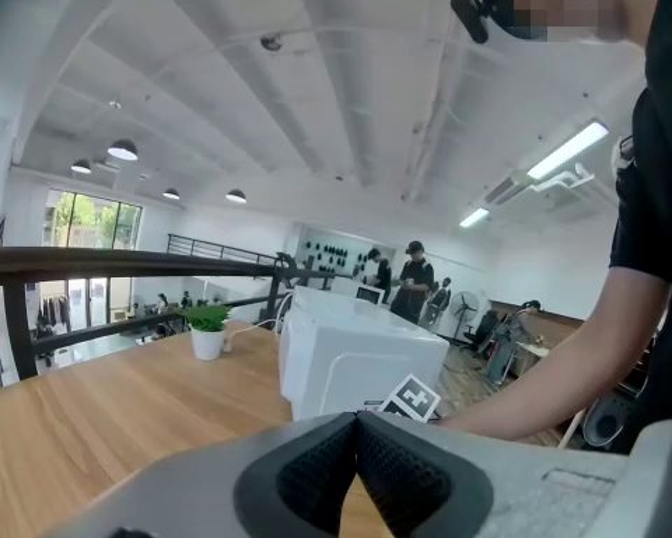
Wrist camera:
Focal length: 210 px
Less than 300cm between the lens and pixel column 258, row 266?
Yes.
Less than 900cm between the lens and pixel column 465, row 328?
Yes.
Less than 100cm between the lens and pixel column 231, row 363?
Yes.
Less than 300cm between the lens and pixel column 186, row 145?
No.
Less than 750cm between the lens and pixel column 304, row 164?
Yes.
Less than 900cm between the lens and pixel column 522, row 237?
Yes.
